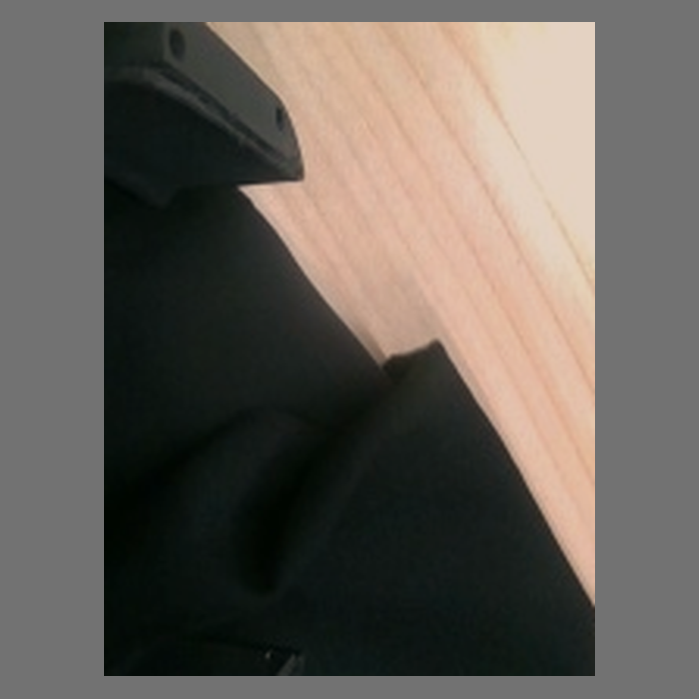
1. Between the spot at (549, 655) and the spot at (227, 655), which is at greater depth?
spot at (549, 655)
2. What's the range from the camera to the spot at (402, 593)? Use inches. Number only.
5.9
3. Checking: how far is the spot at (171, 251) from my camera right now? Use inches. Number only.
3.9
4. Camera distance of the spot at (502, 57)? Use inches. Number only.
5.6
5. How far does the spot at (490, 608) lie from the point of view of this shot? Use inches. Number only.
6.5
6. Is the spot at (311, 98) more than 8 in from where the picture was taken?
No
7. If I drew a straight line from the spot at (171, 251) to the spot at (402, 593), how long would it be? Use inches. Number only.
3.7
